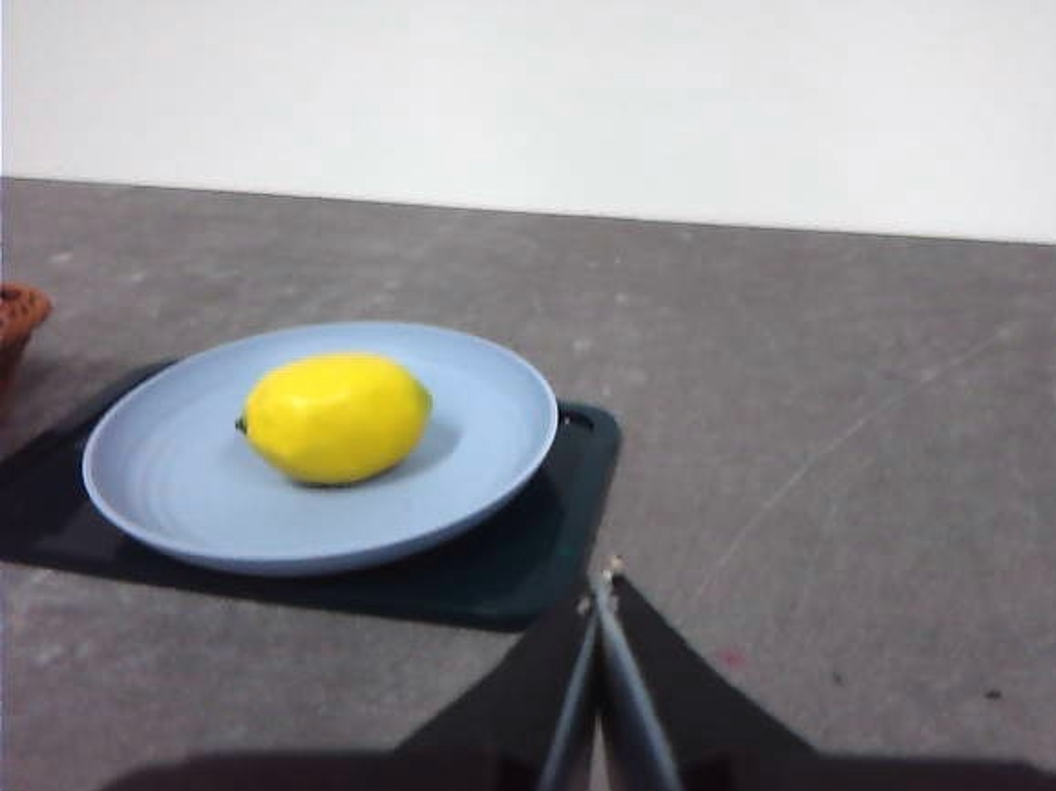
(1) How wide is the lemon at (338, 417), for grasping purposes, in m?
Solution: 0.075 m.
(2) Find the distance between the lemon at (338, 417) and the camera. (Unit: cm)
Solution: 33.4 cm.
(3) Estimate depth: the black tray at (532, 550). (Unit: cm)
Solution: 33.4 cm.
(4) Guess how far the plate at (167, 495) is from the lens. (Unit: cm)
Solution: 35.1 cm.
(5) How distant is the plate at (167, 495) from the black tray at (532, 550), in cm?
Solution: 15.8 cm.
